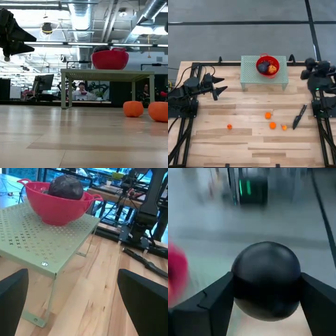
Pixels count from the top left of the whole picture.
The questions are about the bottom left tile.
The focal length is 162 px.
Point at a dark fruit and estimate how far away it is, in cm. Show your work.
Position in the image: (65, 187)
Opposite edges: (50, 183), (83, 190)
Apparent span = sqrt((83 - 50)^2 + (190 - 183)^2) = 34 px
True span ≈ 6.5 cm
Depth = focal length * true span / apparent span = 162 * 6.5 / 34 = 31.0 cm
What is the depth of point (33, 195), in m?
0.305
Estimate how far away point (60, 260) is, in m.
0.244
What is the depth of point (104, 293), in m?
0.400
